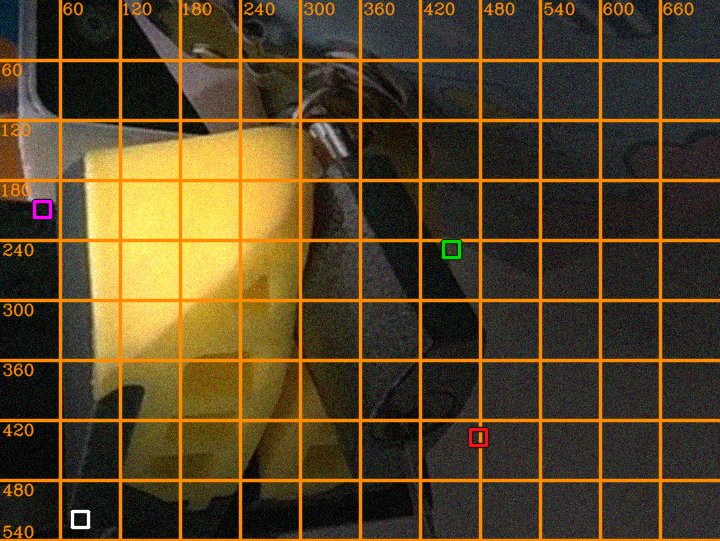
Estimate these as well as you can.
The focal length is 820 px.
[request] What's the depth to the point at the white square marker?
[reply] 131 mm
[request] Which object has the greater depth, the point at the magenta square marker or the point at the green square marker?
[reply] The point at the green square marker
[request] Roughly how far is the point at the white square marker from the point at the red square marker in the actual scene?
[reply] 185 mm
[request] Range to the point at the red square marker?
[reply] 293 mm
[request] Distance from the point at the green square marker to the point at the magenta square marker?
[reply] 193 mm
